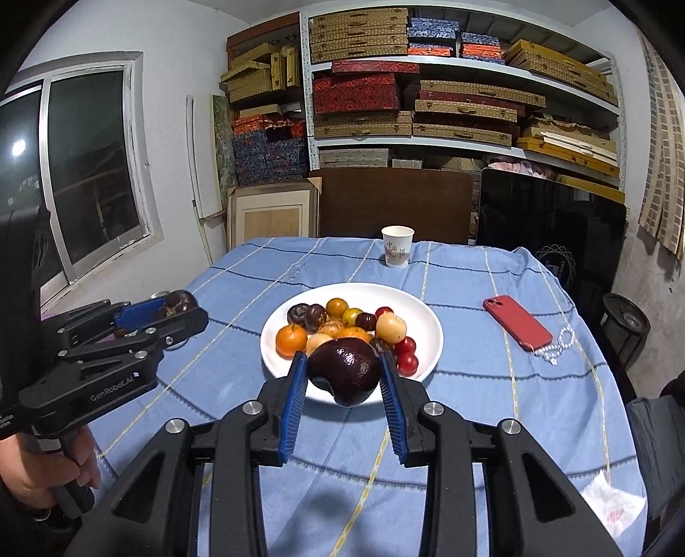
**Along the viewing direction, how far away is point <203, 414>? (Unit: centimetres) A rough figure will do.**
28 cm

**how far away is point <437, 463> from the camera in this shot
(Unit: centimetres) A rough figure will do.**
5 cm

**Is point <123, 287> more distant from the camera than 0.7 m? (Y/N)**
Y

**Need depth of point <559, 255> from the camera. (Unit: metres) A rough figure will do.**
1.04 m

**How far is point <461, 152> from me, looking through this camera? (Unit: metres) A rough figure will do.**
1.19 m

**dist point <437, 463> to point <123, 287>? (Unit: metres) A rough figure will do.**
1.51 m

